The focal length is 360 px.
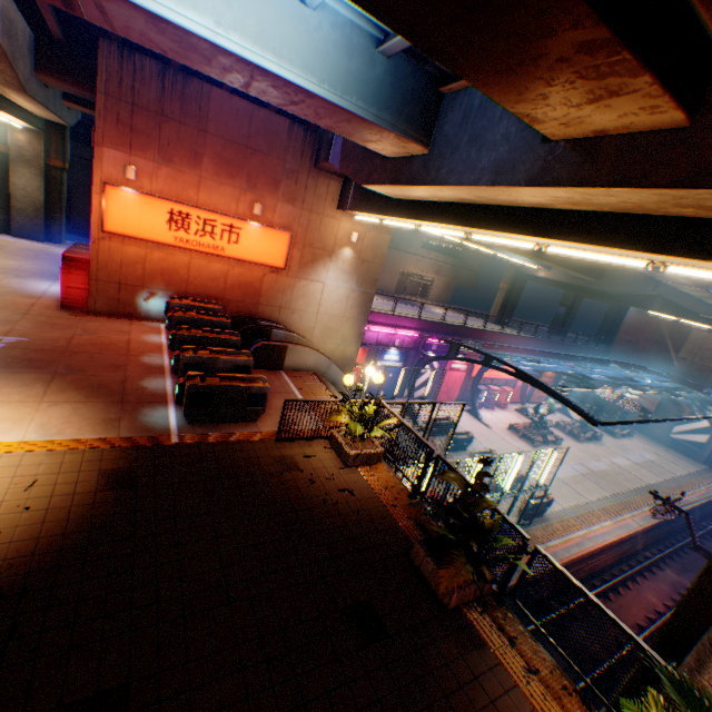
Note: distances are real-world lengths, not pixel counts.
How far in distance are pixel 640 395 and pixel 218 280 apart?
1761 inches

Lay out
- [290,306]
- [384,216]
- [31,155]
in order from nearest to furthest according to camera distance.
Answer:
1. [384,216]
2. [290,306]
3. [31,155]

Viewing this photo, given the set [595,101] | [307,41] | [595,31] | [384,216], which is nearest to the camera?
[595,31]

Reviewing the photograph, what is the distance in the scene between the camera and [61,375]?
909cm

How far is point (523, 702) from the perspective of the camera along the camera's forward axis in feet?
15.6

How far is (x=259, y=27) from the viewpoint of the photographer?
6484mm

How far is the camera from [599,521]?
20750 millimetres

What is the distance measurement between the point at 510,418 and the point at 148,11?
112 ft

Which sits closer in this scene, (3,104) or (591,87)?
(591,87)

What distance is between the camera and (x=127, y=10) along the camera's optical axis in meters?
5.96

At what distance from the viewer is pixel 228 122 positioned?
13.1 meters

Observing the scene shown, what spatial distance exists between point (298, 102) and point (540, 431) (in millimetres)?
29338

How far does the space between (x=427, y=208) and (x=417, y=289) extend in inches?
1752

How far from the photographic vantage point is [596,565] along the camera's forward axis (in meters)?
18.8

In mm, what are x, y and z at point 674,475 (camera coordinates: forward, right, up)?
(30375, 27195, -10204)

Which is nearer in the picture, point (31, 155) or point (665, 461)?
point (31, 155)

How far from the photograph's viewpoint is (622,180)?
206 inches

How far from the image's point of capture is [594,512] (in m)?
21.6

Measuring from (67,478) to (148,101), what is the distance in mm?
12205

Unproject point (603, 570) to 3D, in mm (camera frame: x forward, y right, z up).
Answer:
(19078, 13265, -11477)

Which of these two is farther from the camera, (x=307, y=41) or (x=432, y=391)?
(x=432, y=391)

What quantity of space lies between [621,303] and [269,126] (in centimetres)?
3563

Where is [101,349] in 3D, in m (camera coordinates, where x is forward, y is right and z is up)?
(10.95, -7.82, 0.19)
